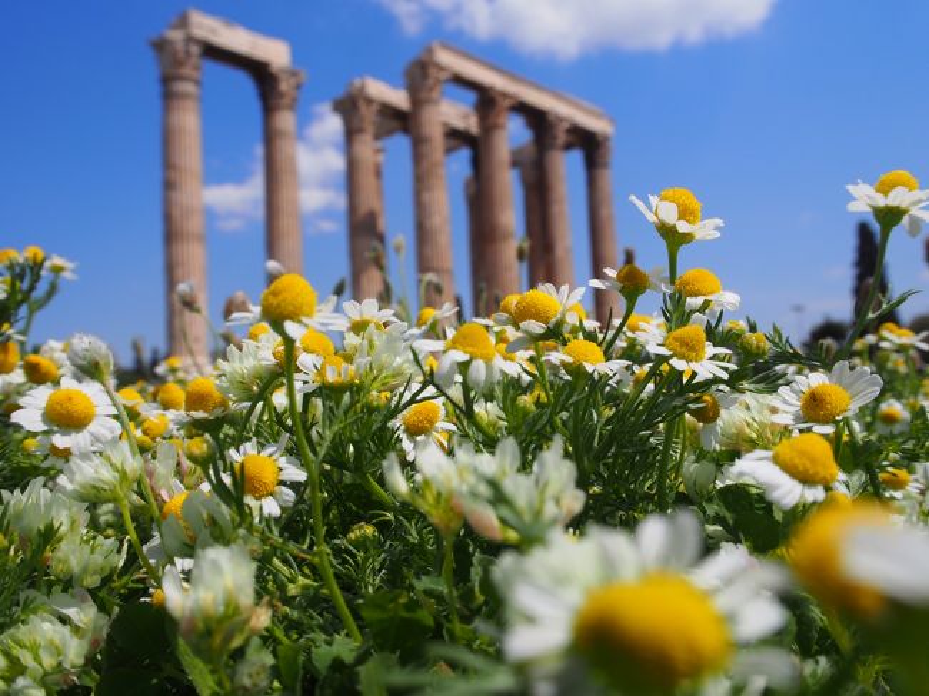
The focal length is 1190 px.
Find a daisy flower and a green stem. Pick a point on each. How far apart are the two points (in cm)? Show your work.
Daisy flower: pixel (791, 470), depth ≈ 23.5 cm
Green stem: pixel (316, 498), depth ≈ 23.4 cm
Offset in the image plane ≈ 9.3 cm
Depth offset = 23.5 - 23.4 = 0.1 cm
Distance = √(offset in the image plane² + depth offset²) = √(9.3² + 0.1²) = 9.3 cm
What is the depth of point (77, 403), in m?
0.328
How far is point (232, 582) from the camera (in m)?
0.201
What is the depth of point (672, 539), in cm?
16.3
